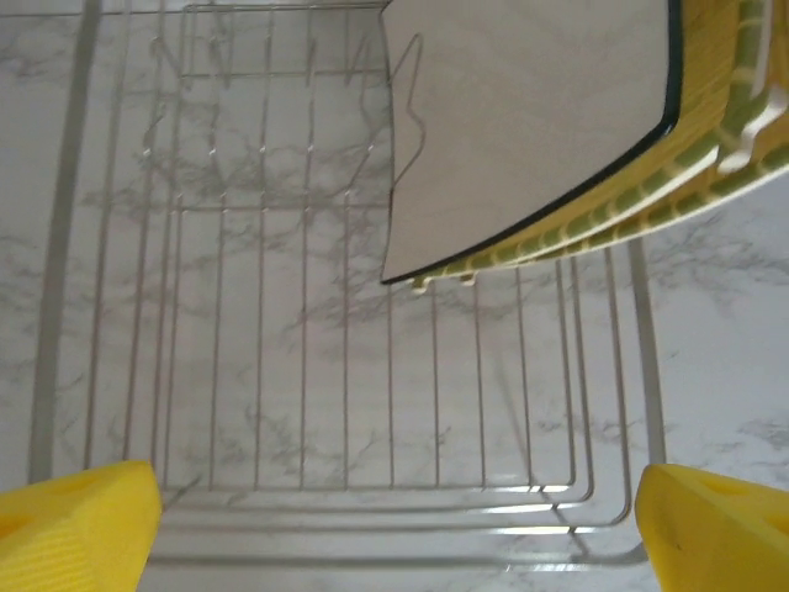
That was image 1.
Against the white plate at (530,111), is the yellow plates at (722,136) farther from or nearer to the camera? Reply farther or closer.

Closer.

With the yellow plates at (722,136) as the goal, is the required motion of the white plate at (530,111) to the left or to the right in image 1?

Right.

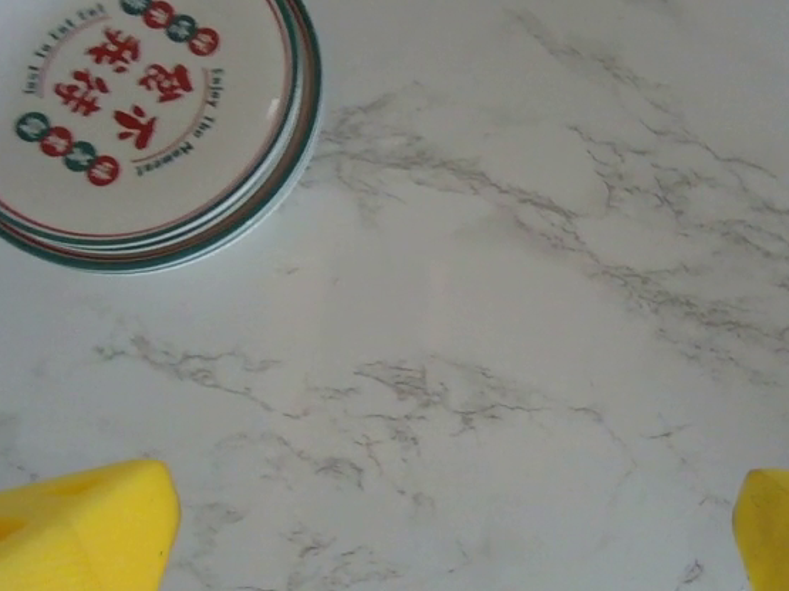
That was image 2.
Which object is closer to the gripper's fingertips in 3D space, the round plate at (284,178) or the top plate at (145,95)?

The round plate.

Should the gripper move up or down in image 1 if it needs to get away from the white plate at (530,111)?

Down.

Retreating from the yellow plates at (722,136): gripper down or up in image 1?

Down.

